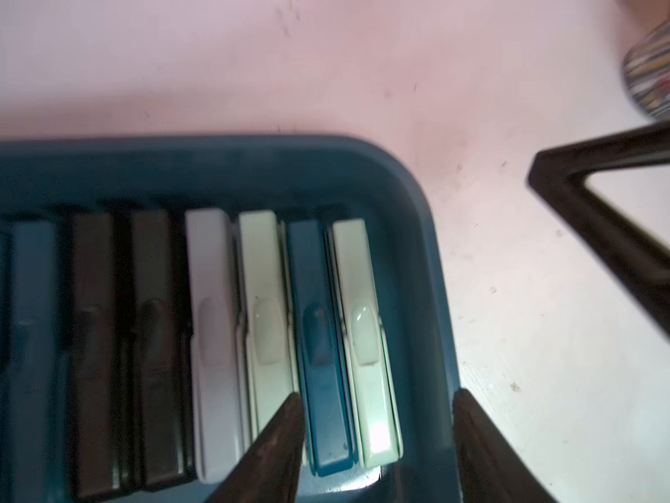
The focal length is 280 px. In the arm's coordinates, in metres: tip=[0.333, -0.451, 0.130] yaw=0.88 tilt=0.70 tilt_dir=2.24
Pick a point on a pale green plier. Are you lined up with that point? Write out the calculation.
Pale green plier: pixel (365, 342)
Where the gripper would land if lowered vertically: (352, 368)
Error right in the picture ≈ 0.008 m
Error up in the picture ≈ 0.013 m
Picture right, in the arm's axes = (cos(yaw), sin(yaw)) = (cos(0.88), sin(0.88)) = (0.637, 0.771)
Picture up, in the arm's axes = (-sin(yaw), cos(yaw)) = (-0.771, 0.637)
Move = error right * picture right + error up * picture up = 0.008 * (0.637, 0.771) + 0.013 * (-0.771, 0.637) = (-0.005, 0.014) m
New position = tip + move = (0.333, -0.451) + (-0.005, 0.014) = (0.328, -0.437) m
Length of the move = sqrt((-0.005)^2 + 0.014^2) = 0.015 m
Lined up (within 0.02 m)? 0.015 < 0.02, so yes
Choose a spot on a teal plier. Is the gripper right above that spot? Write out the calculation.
Teal plier: pixel (319, 351)
Where the gripper would land if lowered vertically: (352, 368)
Error right in the picture ≈ -0.020 m
Error up in the picture ≈ 0.010 m
Picture right, in the arm's axes = (cos(yaw), sin(yaw)) = (cos(0.88), sin(0.88)) = (0.637, 0.771)
Picture up, in the arm's axes = (-sin(yaw), cos(yaw)) = (-0.771, 0.637)
Move = error right * picture right + error up * picture up = -0.020 * (0.637, 0.771) + 0.010 * (-0.771, 0.637) = (-0.020, -0.009) m
New position = tip + move = (0.333, -0.451) + (-0.020, -0.009) = (0.313, -0.460) m
Length of the move = sqrt((-0.020)^2 + (-0.009)^2) = 0.022 m
Lined up (within 0.02 m)? 0.022 >= 0.02, so no
